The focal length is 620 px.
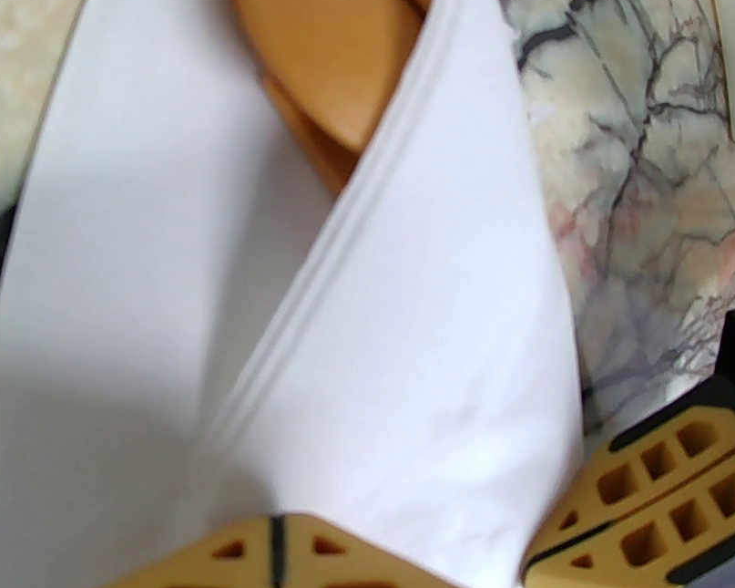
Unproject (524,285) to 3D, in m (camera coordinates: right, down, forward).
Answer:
(0.027, -0.001, 0.103)

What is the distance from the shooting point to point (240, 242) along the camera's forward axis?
8.9 centimetres

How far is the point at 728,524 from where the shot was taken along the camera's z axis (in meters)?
0.104

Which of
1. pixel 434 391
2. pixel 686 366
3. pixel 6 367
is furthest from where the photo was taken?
pixel 686 366

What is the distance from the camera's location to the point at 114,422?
3.09 inches

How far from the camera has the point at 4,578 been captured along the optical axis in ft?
0.225

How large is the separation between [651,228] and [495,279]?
0.116 meters

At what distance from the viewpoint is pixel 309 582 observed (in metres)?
0.071

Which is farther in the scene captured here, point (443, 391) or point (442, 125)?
point (443, 391)

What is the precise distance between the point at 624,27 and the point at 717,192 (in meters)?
0.111

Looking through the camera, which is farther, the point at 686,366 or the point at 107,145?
the point at 686,366

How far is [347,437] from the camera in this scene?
9.6 centimetres

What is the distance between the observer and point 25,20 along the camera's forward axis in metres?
0.064

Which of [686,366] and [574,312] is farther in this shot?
[686,366]

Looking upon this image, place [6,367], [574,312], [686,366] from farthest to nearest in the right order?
[686,366] > [574,312] > [6,367]

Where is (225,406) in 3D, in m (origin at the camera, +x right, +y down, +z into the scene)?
(-0.021, 0.017, 0.089)

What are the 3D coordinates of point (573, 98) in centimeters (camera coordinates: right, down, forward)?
(5.5, -4.9, 14.7)

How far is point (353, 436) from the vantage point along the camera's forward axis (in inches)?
3.81

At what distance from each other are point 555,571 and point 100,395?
0.104 metres

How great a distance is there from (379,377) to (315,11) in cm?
5.4

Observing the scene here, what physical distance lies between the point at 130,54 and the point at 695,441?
5.84 inches

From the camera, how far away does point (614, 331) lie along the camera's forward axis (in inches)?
6.73

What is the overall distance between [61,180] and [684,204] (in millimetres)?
213
